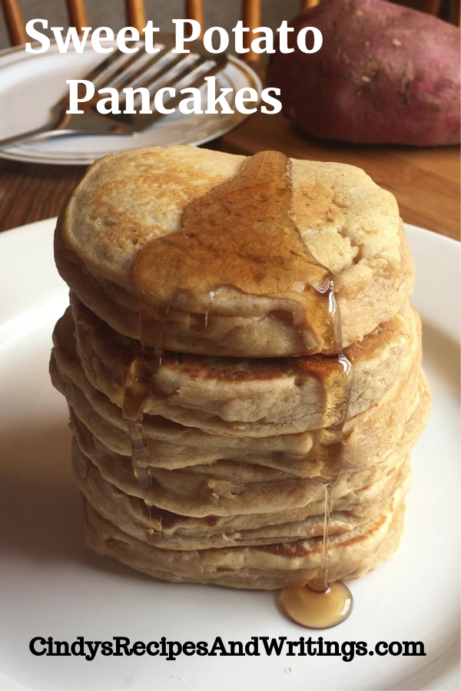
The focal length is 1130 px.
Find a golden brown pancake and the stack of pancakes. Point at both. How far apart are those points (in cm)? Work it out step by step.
Golden brown pancake: pixel (233, 315), depth ≈ 27.7 cm
Stack of pancakes: pixel (238, 383), depth ≈ 28.2 cm
Offset across the image ≈ 1.7 cm
Depth offset = 28.2 - 27.7 = 0.5 cm
Total distance = sqrt(offset across the image^2 + depth offset^2) = sqrt(1.7^2 + 0.5^2) = 1.8 cm
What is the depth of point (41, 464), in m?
0.365
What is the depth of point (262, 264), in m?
0.281
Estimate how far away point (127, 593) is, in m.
0.324
